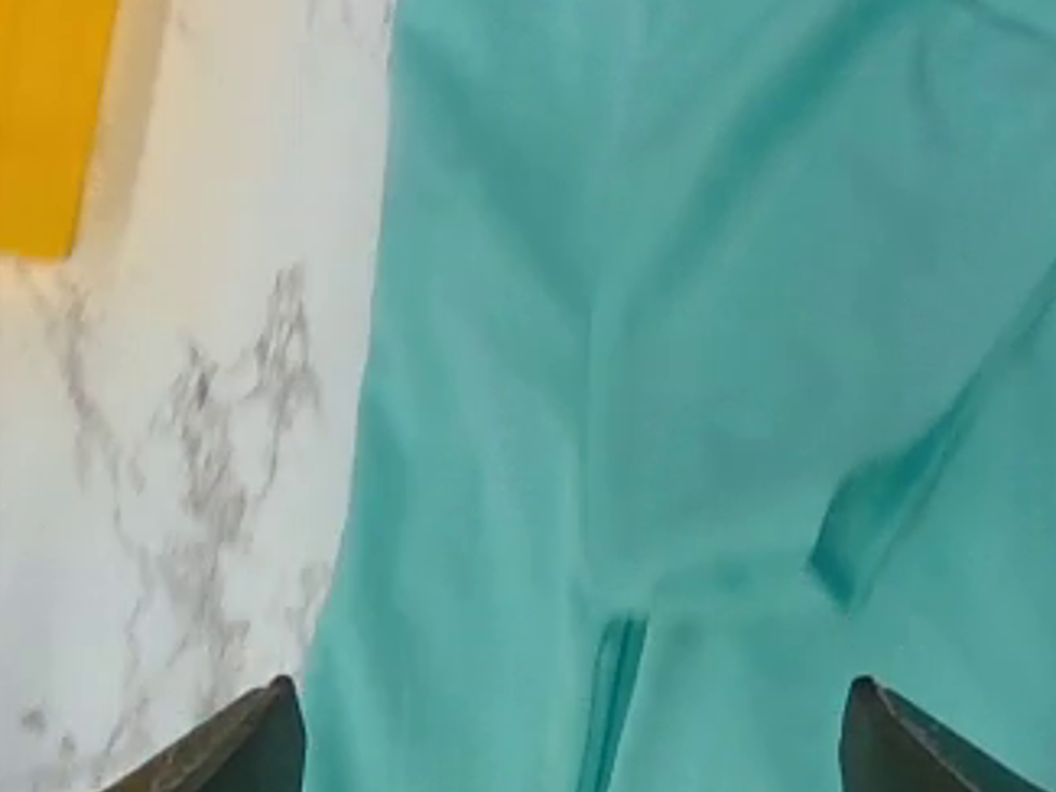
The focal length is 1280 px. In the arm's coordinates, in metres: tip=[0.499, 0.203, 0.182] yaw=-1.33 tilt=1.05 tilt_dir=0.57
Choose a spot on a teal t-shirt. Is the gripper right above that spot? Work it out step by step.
Teal t-shirt: at (826, 79)
Going straight down, the gripper lands at: (934, 690)
Gap right in the image: about -0.020 m
Gap up in the image: about 0.151 m
Image right, in the arm's axes = (cos(yaw), sin(yaw)) = (cos(-1.33), sin(-1.33)) = (0.238, -0.971)
Image up, in the arm's axes = (-sin(yaw), cos(yaw)) = (0.971, 0.238)
Move = gap right * image right + gap up * image up = -0.020 * (0.238, -0.971) + 0.151 * (0.971, 0.238) = (0.142, 0.055) m
Target = tip + move = (0.499, 0.203) + (0.142, 0.055) = (0.641, 0.258) m
Length of the move = sqrt(0.142^2 + 0.055^2) = 0.152 m
Lined up (within 0.02 m)? 0.152 >= 0.02, so no
